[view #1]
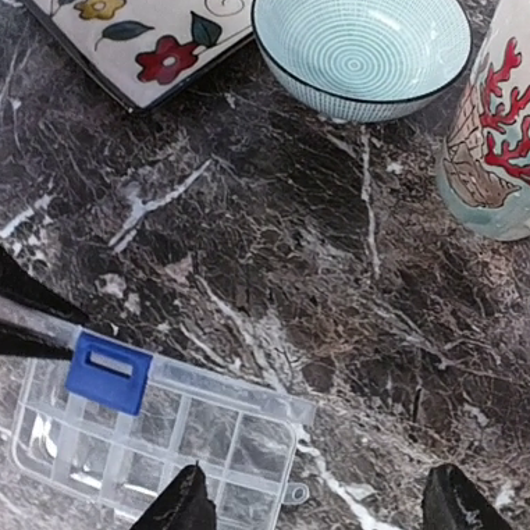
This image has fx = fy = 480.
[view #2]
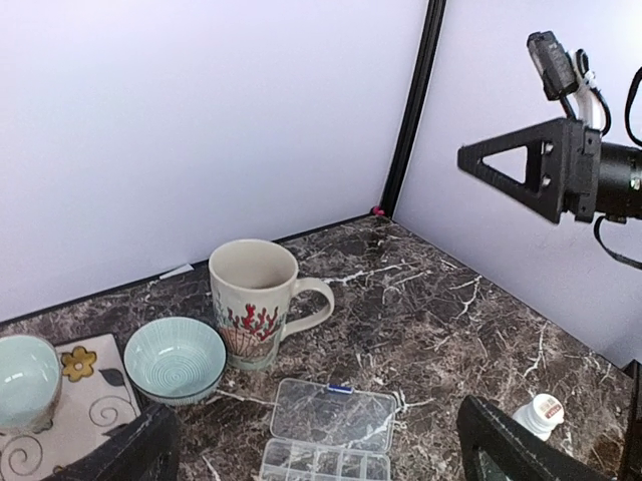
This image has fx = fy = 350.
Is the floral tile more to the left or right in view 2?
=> Left.
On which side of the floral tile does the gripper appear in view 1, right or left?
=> Right.
